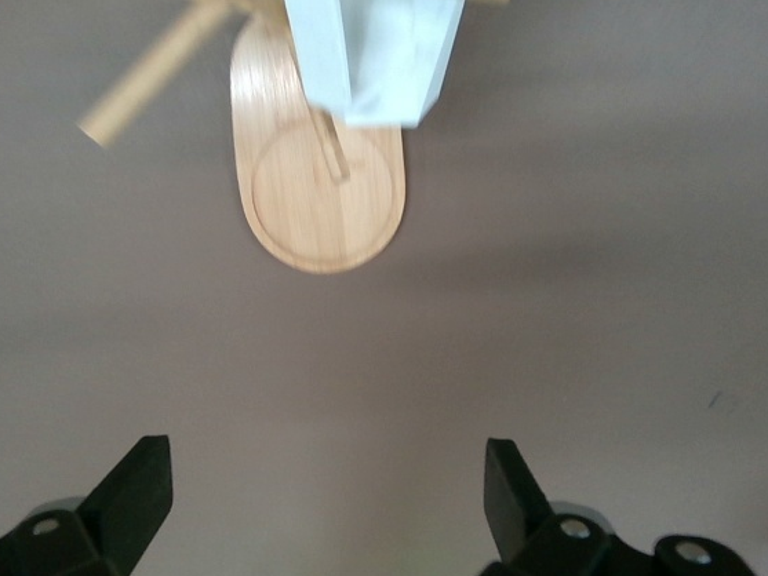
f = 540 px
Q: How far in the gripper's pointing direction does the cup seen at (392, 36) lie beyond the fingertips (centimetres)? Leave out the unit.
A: 4.7
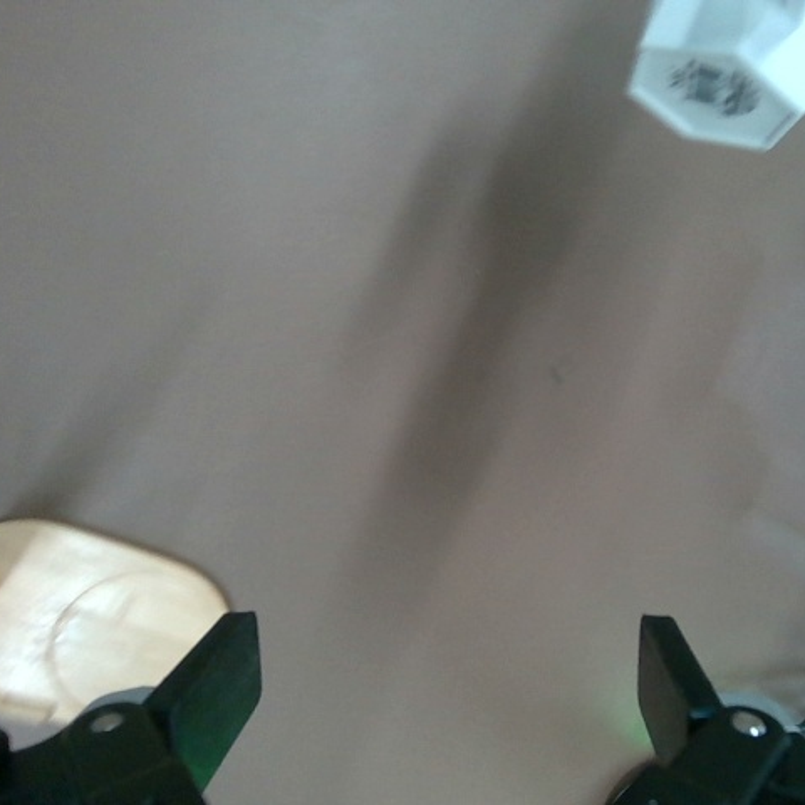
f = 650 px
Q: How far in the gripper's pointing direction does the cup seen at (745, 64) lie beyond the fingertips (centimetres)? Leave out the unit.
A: 18.2
